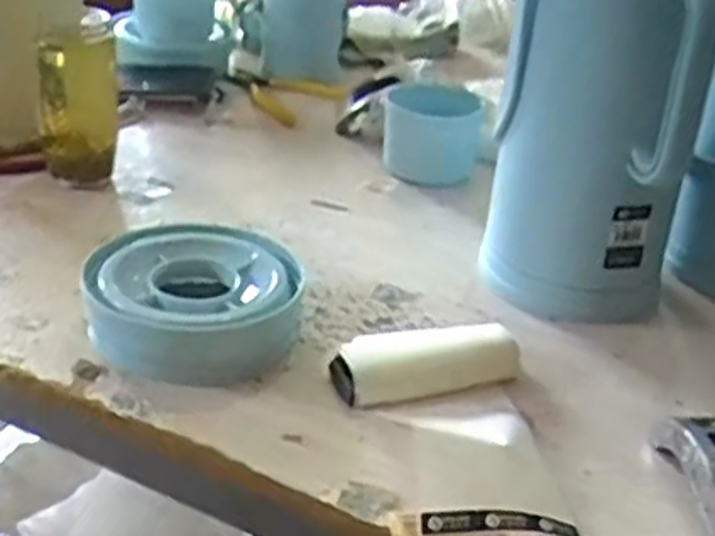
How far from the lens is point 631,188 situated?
689mm

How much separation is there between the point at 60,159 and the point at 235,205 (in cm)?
16.7

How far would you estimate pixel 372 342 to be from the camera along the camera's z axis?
66.1 cm

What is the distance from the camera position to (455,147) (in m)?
0.98

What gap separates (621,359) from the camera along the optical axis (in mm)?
719

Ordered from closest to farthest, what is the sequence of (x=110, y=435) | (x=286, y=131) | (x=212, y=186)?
(x=110, y=435) < (x=212, y=186) < (x=286, y=131)

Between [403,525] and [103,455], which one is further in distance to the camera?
[103,455]

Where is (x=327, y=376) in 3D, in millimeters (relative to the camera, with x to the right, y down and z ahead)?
(-21, 77, 668)

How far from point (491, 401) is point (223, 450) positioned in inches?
7.46

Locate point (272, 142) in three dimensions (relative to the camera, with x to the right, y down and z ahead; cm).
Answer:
(-9.4, -13.9, 105.0)

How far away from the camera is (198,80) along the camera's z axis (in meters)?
1.10

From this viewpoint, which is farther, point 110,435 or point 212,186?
point 212,186

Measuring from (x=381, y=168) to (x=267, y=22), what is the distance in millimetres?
329

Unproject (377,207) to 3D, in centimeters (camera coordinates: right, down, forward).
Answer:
(1.9, -5.8, 89.9)

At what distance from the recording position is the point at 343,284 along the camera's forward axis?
784 mm

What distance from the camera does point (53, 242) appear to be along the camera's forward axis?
80.5 centimetres

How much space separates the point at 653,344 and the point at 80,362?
431 mm

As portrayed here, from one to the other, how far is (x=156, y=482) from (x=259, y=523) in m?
0.08

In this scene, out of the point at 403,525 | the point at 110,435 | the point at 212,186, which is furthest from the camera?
the point at 212,186

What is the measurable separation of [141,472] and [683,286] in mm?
482

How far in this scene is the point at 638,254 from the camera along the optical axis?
736 mm

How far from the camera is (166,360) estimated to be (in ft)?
2.10

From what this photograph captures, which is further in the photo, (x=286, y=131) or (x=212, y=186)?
(x=286, y=131)
